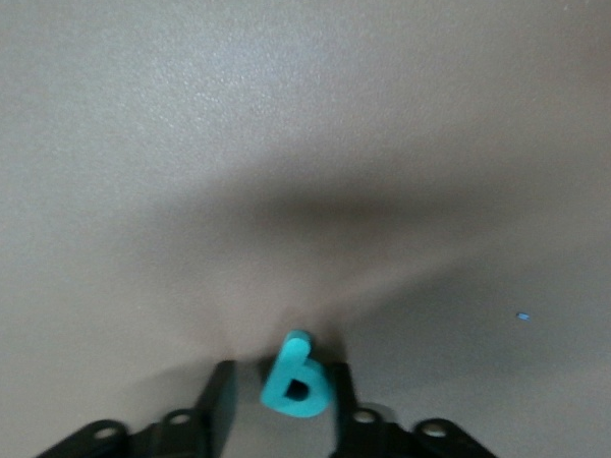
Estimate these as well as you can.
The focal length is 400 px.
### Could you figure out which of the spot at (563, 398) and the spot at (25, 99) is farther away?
spot at (563, 398)

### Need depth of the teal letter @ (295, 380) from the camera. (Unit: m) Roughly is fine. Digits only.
0.15

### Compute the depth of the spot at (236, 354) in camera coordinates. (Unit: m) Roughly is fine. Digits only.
0.15

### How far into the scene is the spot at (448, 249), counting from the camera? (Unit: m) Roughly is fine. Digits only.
0.15

